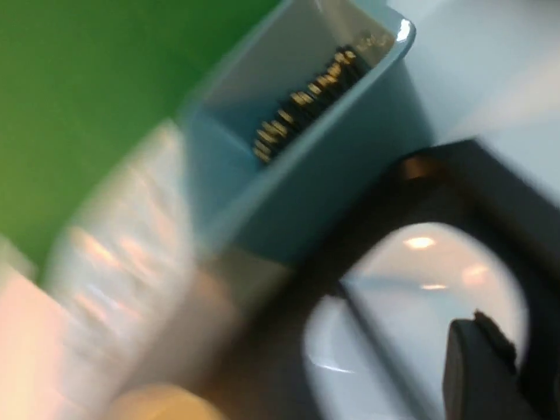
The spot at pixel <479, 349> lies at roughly 4 in from the camera.
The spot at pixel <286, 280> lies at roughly 17 in from the camera.
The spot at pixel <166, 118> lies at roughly 26 in from the camera.
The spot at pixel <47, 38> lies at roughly 23 in from the camera.
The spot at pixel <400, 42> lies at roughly 13 in from the camera.
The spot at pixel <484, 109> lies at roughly 15 in from the camera.
